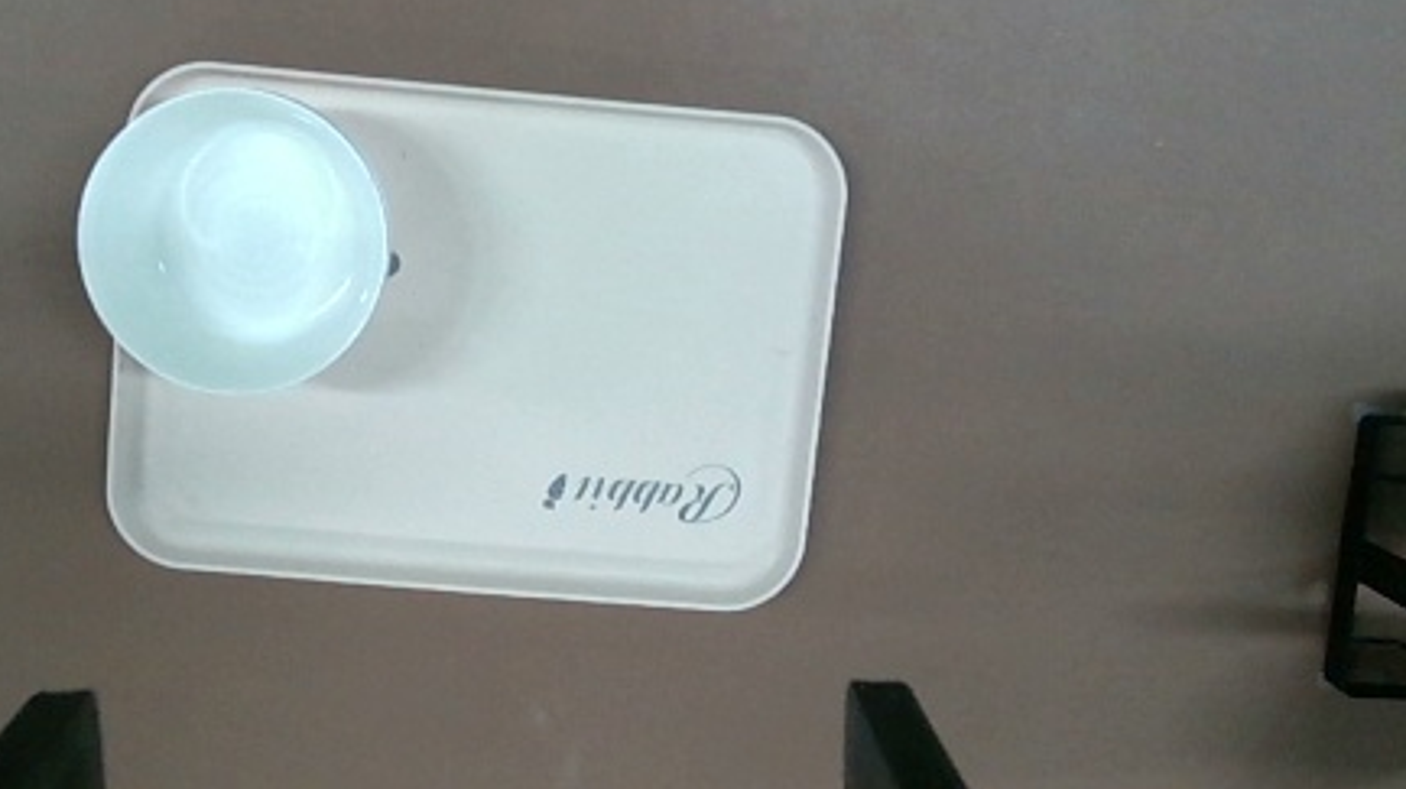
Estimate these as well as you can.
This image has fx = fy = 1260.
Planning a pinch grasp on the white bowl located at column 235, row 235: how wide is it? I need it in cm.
11.8cm
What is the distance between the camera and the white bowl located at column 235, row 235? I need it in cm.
52.5cm
